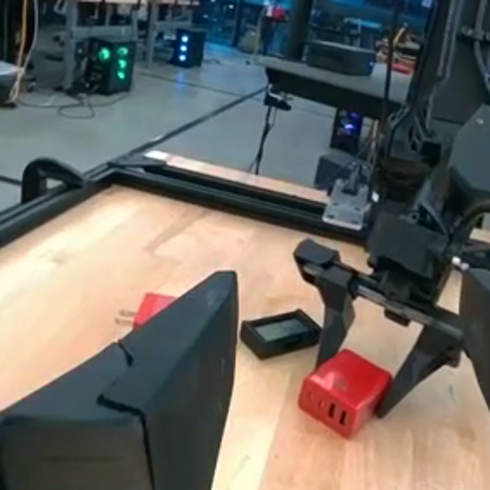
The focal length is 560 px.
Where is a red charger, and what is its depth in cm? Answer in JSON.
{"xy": [343, 390], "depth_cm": 38.9}
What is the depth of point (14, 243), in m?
0.542
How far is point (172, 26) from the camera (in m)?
5.685
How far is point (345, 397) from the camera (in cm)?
38.3
